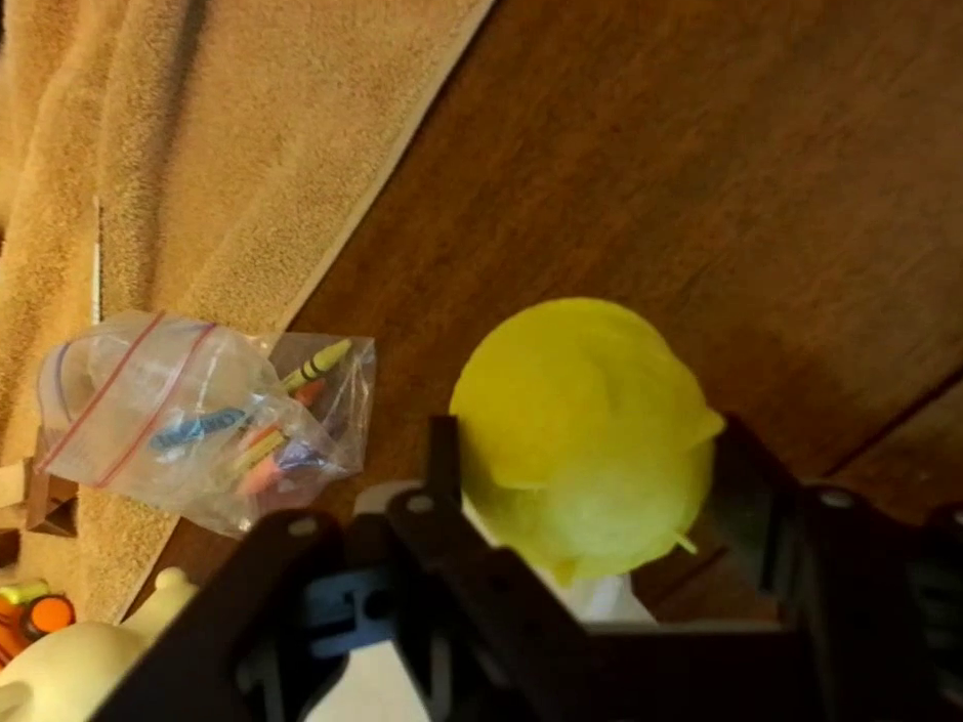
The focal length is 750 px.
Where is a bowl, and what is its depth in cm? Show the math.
Position in the image: (572, 394)
Edge pixels: (567, 299), (613, 575)
Size in the image = √((613 − 567)² + (575 − 299)²) = 280 px
Actual size ≈ 5.7 cm
Distance = focal length × actual size ÷ size in the image = 750 × 5.7 ÷ 280 = 15.3 cm
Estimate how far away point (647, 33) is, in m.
0.227
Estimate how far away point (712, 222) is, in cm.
21.4
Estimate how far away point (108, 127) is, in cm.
34.9
